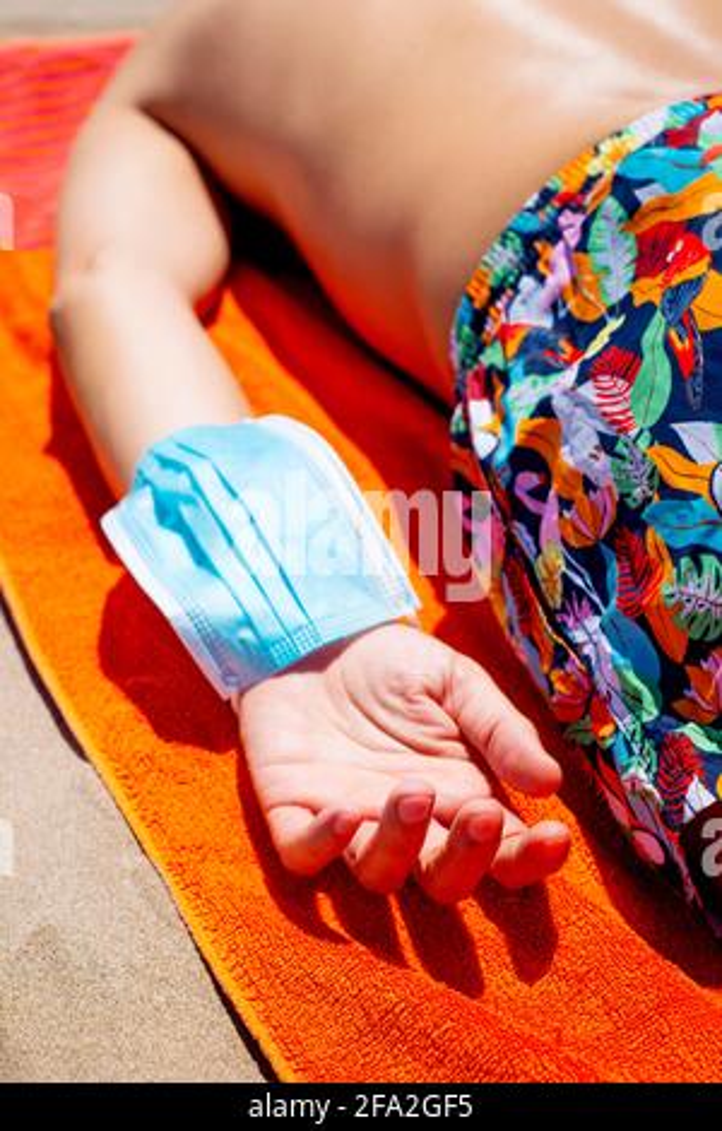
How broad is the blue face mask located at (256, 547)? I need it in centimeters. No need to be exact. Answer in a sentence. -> Side to side, the width of the blue face mask located at (256, 547) is about 10 centimeters.
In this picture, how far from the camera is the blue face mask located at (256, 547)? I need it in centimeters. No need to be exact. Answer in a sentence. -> The estimated depth of the blue face mask located at (256, 547) from the camera is 83 centimeters.
